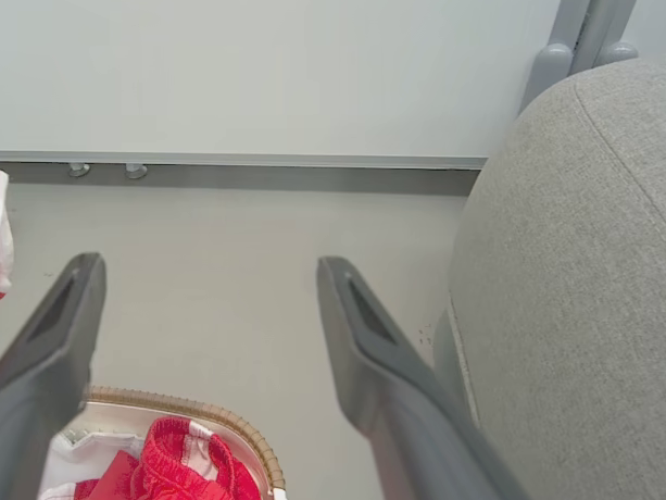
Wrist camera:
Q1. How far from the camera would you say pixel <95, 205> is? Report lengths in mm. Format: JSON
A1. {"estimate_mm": 741}

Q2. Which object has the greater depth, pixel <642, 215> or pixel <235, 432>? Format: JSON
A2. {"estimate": "pixel <235, 432>"}

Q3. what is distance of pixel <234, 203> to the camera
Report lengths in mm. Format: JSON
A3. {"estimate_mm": 760}

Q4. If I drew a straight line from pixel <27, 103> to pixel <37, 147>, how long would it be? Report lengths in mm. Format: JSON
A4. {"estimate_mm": 72}

